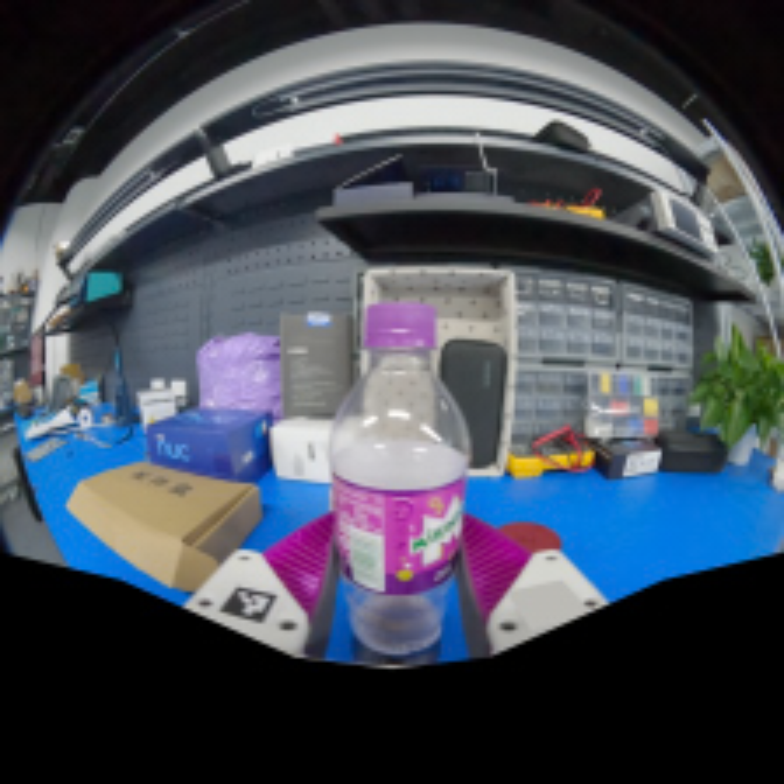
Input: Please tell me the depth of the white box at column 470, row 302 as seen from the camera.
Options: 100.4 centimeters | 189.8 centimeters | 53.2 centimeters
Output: 53.2 centimeters
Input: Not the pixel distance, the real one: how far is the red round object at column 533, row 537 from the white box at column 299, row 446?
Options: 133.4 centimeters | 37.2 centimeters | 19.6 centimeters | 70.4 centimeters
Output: 37.2 centimeters
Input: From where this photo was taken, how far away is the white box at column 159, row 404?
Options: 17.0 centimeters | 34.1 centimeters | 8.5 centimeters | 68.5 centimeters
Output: 68.5 centimeters
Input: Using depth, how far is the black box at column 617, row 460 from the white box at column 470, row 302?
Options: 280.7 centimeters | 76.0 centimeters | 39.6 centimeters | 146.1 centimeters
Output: 39.6 centimeters
